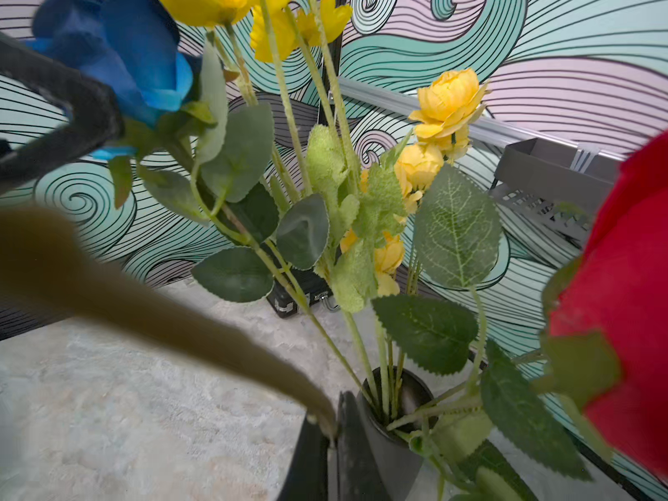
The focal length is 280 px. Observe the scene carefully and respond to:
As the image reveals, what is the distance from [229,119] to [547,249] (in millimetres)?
517

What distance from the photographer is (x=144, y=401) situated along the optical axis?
0.430 meters

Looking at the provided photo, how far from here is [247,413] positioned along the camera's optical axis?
44.3 centimetres

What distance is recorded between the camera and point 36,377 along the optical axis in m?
0.425

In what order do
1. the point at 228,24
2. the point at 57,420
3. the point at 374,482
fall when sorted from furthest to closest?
the point at 57,420 > the point at 228,24 > the point at 374,482

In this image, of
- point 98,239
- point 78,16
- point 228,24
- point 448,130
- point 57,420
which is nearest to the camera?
point 78,16

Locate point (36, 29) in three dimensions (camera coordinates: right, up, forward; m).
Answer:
(-0.105, 0.072, 0.095)

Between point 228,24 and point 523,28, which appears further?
point 523,28

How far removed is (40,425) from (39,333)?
17.5 centimetres

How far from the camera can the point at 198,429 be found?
1.360 feet

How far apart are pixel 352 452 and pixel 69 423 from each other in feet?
1.736

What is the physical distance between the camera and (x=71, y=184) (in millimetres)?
495

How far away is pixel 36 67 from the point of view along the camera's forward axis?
8.6cm

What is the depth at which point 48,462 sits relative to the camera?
354 millimetres

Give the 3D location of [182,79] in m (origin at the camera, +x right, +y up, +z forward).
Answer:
(-0.064, 0.067, 0.116)

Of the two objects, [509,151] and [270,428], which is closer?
[509,151]

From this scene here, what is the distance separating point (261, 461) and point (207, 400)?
0.126 meters

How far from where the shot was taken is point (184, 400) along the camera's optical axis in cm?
44.3

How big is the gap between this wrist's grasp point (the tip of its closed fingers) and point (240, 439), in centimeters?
40.6

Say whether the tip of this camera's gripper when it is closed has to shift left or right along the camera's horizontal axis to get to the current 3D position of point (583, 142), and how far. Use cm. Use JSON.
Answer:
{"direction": "right", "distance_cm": 35.0}

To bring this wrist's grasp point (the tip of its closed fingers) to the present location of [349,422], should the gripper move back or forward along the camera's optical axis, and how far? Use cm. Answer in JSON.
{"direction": "back", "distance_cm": 1.7}

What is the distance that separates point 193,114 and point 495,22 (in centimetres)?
52.5

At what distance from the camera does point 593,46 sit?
370 mm

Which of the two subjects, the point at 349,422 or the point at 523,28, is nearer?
the point at 349,422

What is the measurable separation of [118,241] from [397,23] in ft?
2.345

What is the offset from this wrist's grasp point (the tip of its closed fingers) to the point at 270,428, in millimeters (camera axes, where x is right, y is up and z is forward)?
(-96, -205, 338)

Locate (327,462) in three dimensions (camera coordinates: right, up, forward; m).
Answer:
(-0.002, -0.048, 0.069)
